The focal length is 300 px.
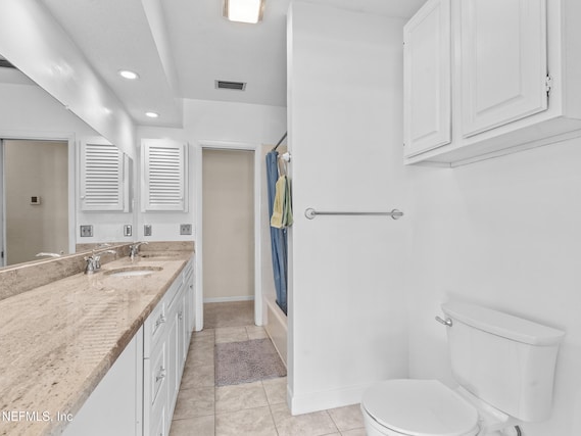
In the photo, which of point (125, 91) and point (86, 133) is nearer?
point (86, 133)

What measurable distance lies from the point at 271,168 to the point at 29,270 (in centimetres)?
204

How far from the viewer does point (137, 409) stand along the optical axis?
1.02 metres

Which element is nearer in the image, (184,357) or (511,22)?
(511,22)

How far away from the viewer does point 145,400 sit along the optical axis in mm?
1091

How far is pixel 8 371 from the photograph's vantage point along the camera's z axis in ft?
2.11

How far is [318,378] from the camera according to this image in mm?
1810

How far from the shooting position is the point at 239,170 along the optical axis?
4.28 m

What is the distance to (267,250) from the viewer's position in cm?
327

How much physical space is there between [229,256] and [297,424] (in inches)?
112

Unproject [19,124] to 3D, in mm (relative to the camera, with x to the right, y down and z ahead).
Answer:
(-1158, -402, 1271)

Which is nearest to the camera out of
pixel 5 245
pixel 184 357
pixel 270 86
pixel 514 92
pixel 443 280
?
pixel 514 92

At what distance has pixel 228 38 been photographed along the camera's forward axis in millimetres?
2150

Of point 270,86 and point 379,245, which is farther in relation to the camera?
point 270,86

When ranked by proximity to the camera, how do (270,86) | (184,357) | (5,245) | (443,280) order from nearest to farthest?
(5,245), (443,280), (184,357), (270,86)

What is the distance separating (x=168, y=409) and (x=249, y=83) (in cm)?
260

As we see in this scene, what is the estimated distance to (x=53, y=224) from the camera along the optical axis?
1.54m

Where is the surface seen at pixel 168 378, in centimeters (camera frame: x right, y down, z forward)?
(-63, 82, 153)

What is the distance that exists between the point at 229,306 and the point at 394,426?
10.5 feet

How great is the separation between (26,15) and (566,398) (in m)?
2.67

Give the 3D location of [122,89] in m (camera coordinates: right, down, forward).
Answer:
(-1.27, -0.97, 2.25)

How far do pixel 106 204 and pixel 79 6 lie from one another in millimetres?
1236

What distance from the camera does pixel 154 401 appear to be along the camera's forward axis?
1.21m
